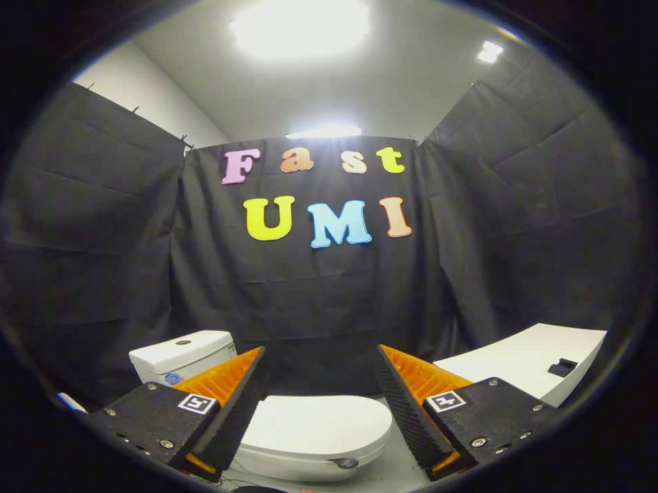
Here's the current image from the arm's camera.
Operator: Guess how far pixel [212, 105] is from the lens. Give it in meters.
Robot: I'd say 2.579 meters.
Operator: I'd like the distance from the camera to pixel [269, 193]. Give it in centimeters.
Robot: Roughly 144.6 centimeters from the viewpoint.
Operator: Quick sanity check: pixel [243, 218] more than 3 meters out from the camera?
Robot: no
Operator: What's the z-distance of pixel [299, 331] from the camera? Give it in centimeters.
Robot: The camera is 109.4 centimeters from pixel [299, 331].
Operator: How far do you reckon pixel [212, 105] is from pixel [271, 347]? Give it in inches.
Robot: roughly 156.2 inches
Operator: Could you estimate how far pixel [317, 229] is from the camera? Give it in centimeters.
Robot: Around 131.5 centimeters.
